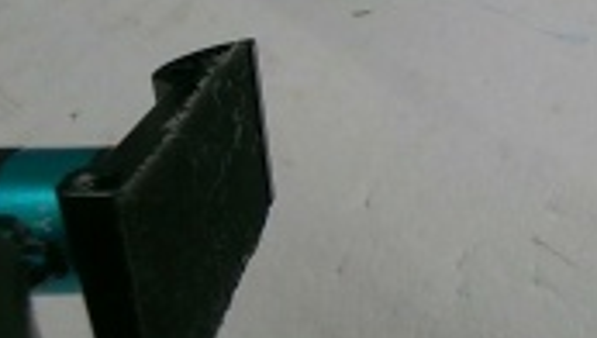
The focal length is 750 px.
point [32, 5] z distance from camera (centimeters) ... 24.0
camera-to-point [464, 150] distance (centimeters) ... 19.6
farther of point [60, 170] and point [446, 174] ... point [446, 174]
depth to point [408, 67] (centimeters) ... 21.3
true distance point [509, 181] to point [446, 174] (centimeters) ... 1.6
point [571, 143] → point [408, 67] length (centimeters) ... 5.1
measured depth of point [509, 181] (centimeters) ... 18.9
